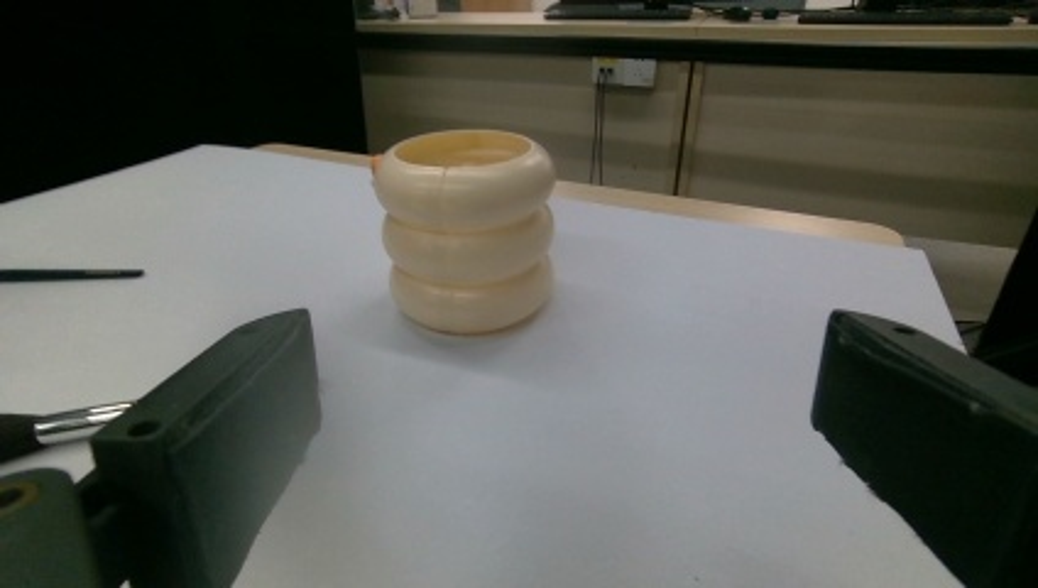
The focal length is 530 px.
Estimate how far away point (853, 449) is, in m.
0.07
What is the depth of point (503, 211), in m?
0.27
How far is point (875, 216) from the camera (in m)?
1.40
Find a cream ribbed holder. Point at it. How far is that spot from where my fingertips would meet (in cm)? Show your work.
Where the fingertips would meet: at (560, 323), depth ~ 11.2 cm
Cream ribbed holder: at (463, 180), depth ~ 26.5 cm
Forward = object depth - fingertip depth = 26.5 - 11.2 = 15.3 cm
Right of the fingertips ~ -3.6 cm
Down from the fingertips ~ -6.2 cm
Straight-line distance = sqrt(forward**2 + right**2 + down**2) = sqrt(15.3**2 + (-3.6)**2 + (-6.2)**2) = 16.9 cm
